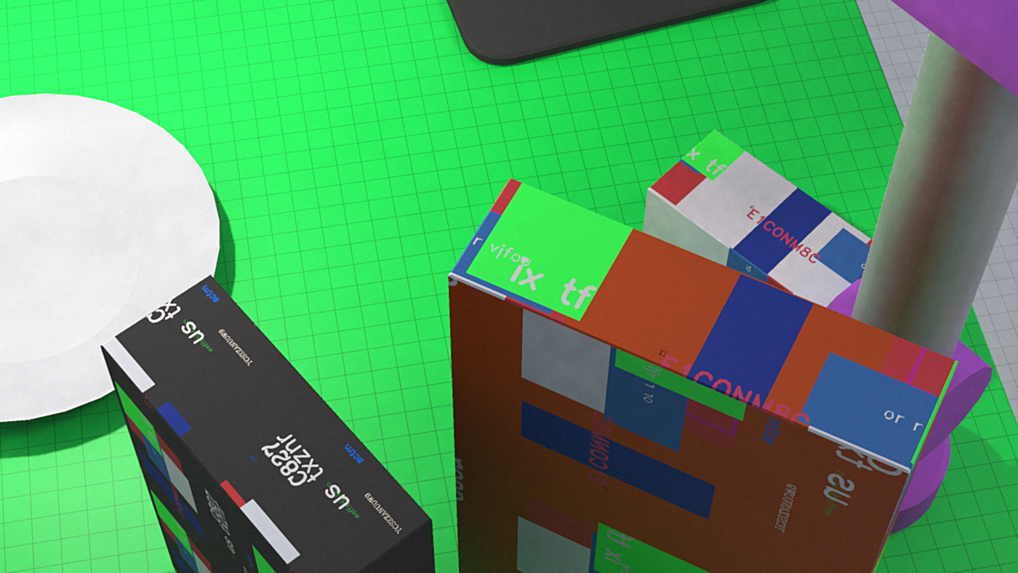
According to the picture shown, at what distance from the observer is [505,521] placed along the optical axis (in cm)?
90.6

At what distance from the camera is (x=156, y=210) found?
112.4 centimetres

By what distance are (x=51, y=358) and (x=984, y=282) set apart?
53.97 inches

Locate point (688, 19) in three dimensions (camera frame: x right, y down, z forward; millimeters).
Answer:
(116, -173, 1218)

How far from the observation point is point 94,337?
1080 mm

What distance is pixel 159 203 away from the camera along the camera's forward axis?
1.12 meters

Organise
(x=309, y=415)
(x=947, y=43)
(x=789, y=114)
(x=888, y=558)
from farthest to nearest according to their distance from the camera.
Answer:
(x=789, y=114) → (x=888, y=558) → (x=309, y=415) → (x=947, y=43)

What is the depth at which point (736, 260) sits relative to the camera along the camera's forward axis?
3.432ft

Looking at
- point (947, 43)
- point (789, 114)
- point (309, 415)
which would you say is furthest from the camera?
point (789, 114)

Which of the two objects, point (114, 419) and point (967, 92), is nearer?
point (967, 92)

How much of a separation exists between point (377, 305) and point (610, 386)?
14.24 inches

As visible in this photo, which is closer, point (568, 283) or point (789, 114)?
point (568, 283)

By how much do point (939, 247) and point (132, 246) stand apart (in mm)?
508

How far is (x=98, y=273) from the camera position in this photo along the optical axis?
110.5cm

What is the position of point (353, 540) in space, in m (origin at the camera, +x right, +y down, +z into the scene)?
(-0.064, 0.104, 0.766)

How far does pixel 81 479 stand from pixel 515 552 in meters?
0.26

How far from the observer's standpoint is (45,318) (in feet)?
3.57

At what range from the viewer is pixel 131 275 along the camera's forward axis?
1.10 metres

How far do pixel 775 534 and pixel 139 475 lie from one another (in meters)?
0.40

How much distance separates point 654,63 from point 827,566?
1.607 feet

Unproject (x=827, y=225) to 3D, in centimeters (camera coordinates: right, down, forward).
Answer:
(17.8, -3.4, 105.2)

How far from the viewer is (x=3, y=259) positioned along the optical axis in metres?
1.11

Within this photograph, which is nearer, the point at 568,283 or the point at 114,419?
the point at 568,283
